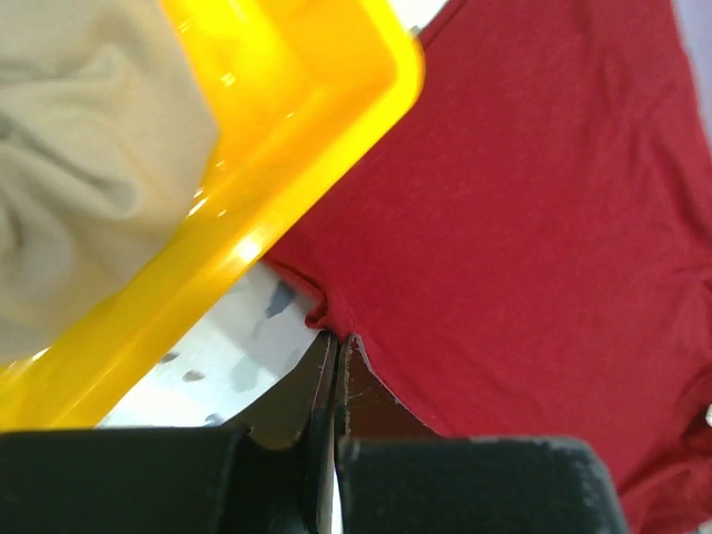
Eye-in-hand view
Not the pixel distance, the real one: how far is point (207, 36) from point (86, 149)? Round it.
7 cm

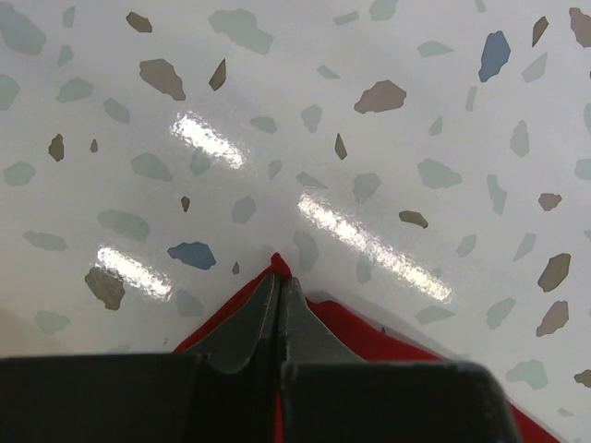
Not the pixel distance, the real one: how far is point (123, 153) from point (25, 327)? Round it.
8 cm

